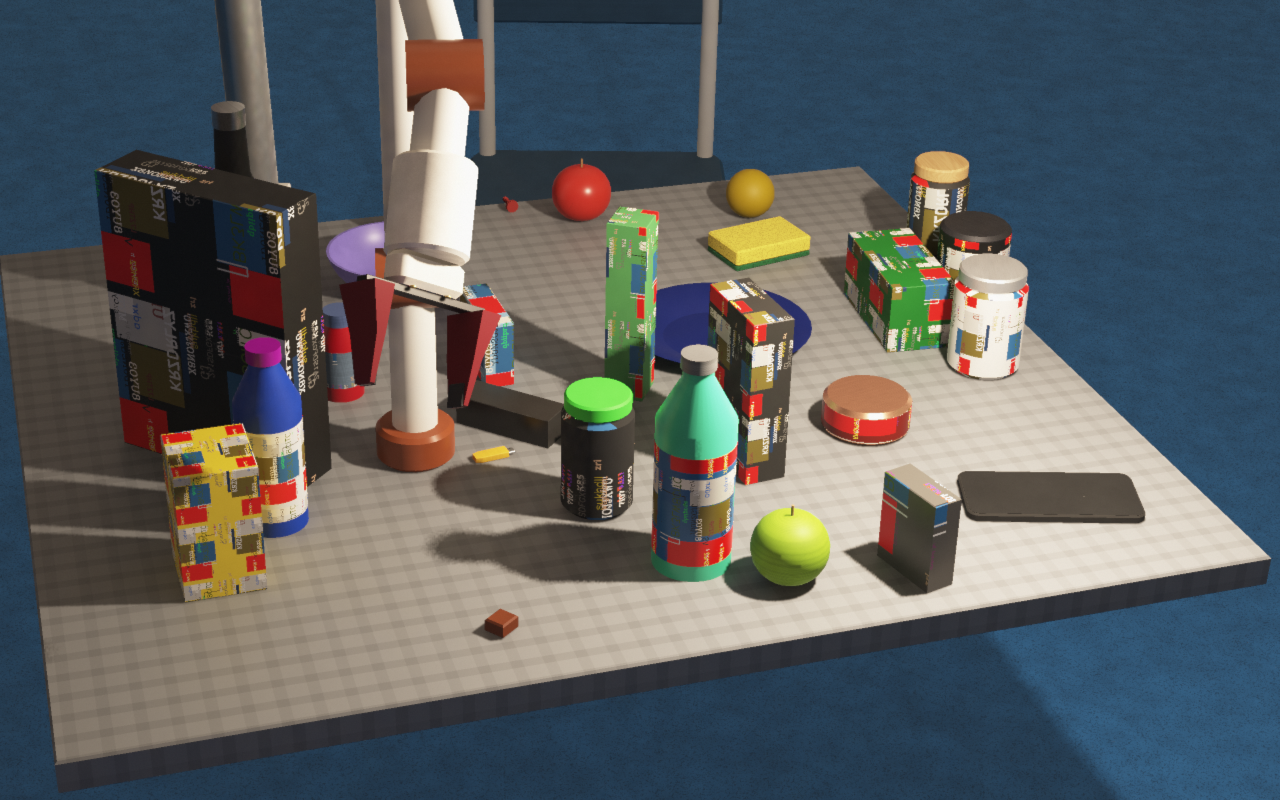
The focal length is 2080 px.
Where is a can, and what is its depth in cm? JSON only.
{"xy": [866, 410], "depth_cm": 195.2}
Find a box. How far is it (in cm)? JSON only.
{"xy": [214, 512], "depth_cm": 168.1}
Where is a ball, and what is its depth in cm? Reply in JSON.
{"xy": [750, 193], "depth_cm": 239.0}
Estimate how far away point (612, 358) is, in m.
2.016
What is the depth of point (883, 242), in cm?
219.6
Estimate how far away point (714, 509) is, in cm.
172.6
